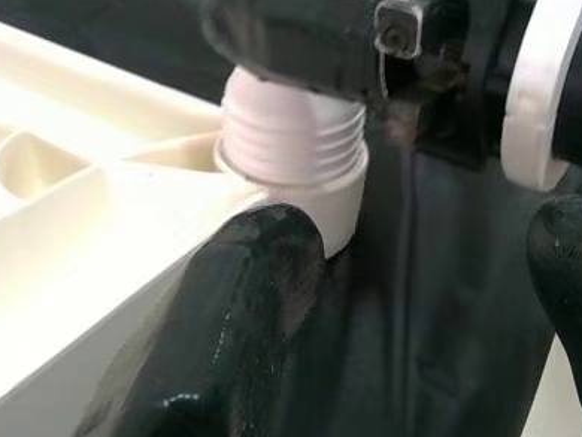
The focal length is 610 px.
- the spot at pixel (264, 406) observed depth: 7.0 cm
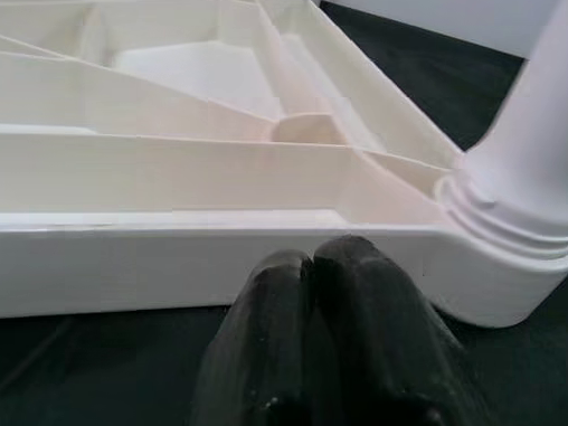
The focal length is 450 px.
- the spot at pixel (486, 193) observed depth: 13.6 cm
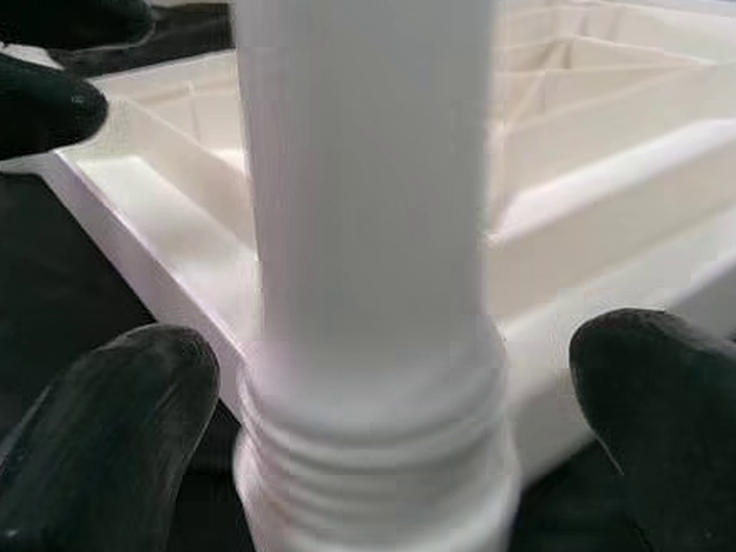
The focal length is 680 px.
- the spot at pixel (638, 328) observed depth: 9.1 cm
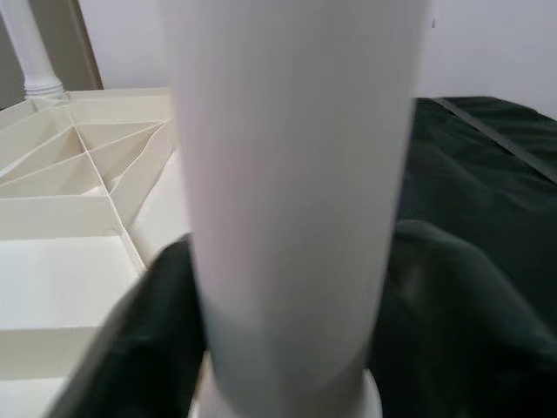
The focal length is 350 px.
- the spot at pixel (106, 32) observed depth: 49.1 cm
